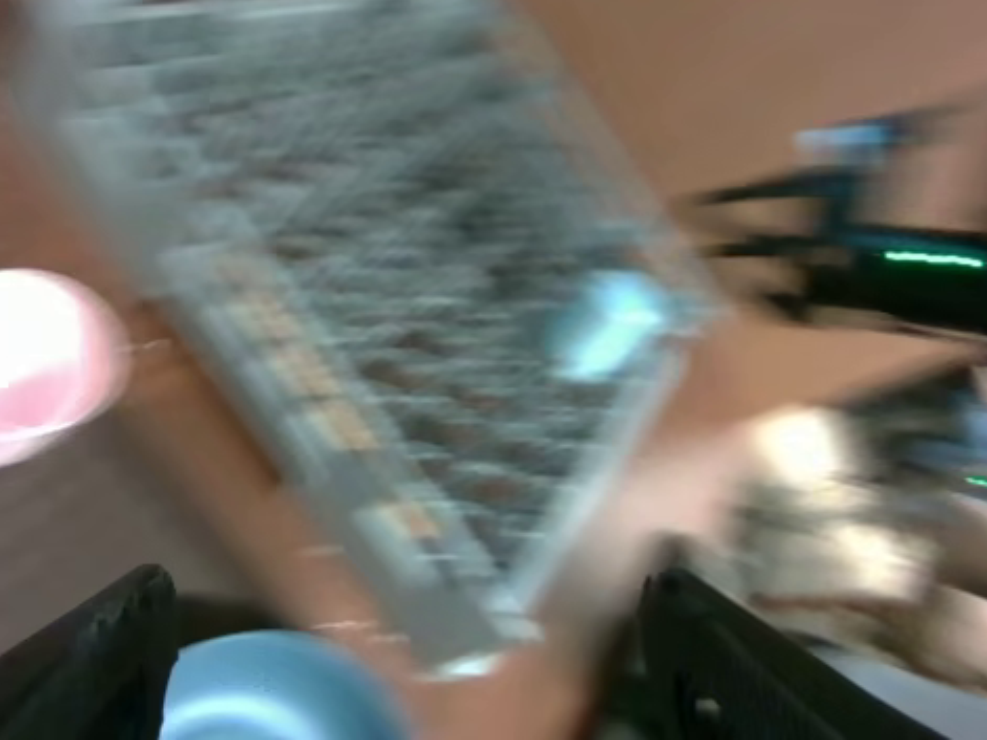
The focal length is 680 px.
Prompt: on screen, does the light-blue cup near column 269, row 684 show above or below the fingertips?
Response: Below

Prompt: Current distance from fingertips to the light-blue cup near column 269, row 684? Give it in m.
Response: Roughly 0.307 m

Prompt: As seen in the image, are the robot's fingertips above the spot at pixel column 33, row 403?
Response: No

